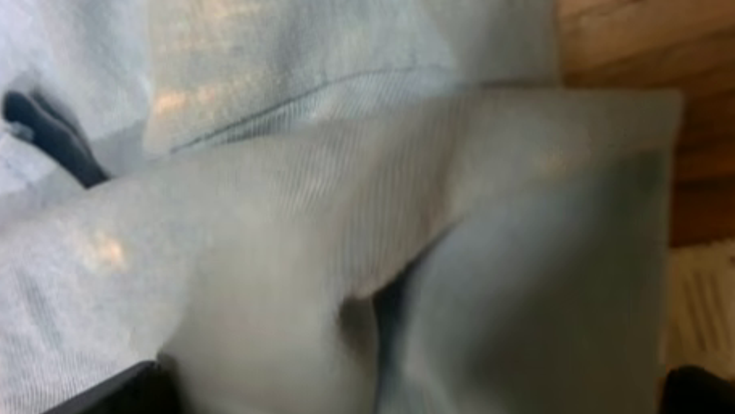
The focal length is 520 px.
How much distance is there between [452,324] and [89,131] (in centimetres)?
8.6

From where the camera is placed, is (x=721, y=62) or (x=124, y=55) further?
(x=124, y=55)

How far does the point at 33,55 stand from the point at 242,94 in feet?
0.164

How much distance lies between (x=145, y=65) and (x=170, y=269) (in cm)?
4.1

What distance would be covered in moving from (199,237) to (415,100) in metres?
0.049

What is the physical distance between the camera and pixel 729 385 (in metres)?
0.076

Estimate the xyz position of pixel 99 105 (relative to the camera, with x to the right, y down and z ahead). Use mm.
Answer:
(-55, -21, 113)

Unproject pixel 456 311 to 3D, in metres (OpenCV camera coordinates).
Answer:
(0.016, 0.018, 0.090)

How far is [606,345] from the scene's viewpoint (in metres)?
0.088

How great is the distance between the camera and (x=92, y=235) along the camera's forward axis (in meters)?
0.112

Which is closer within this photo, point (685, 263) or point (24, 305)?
point (685, 263)

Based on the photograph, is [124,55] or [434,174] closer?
[434,174]

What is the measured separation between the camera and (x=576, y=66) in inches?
3.59

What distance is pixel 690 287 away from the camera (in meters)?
0.092

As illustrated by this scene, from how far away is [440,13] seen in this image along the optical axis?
0.092 meters

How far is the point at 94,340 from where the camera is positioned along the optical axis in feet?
0.383

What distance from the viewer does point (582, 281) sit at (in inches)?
3.40

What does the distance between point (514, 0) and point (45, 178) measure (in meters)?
0.105

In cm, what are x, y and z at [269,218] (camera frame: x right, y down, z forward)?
(-1.7, 0.2, 9.6)

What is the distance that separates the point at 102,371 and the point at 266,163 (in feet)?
0.202

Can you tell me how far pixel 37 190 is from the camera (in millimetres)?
123
